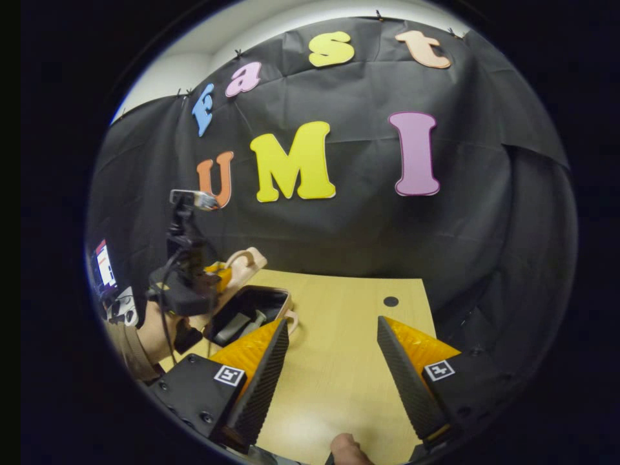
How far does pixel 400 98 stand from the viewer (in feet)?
1.78

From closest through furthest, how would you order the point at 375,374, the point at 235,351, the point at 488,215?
1. the point at 235,351
2. the point at 375,374
3. the point at 488,215

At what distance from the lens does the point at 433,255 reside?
697mm

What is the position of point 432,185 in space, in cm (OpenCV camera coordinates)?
(40.1, -19.1, 61.1)

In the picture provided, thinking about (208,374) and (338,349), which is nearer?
(208,374)

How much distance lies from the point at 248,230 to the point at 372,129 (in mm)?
691

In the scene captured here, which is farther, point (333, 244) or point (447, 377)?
point (333, 244)

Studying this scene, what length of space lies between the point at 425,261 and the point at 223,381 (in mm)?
810

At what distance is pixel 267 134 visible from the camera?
2.475 ft

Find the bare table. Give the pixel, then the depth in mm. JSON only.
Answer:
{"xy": [343, 336], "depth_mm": 544}

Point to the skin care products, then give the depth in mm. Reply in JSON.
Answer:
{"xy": [240, 323], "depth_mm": 580}

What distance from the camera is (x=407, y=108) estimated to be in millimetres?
549

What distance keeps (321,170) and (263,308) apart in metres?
0.58

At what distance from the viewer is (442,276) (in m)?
0.71

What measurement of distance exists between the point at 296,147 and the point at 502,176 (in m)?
0.78

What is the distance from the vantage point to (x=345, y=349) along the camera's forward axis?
1.606 feet

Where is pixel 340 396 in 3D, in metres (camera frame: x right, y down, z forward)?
(0.059, 0.420, 0.339)

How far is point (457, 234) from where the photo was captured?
2.098 ft

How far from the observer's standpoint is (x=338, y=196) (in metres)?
0.74
